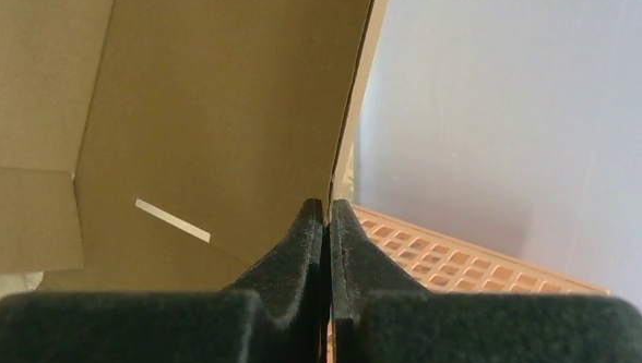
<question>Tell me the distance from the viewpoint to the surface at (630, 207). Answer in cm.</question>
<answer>42.0 centimeters</answer>
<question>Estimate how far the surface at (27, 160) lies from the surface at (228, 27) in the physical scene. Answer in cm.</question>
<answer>14.2 centimeters</answer>
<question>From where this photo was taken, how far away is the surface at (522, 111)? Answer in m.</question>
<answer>0.446 meters</answer>
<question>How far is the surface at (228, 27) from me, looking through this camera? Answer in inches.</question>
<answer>8.2 inches</answer>
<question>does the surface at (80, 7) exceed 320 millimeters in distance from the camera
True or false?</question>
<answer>false</answer>
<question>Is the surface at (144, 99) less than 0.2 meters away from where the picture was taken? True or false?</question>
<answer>false</answer>
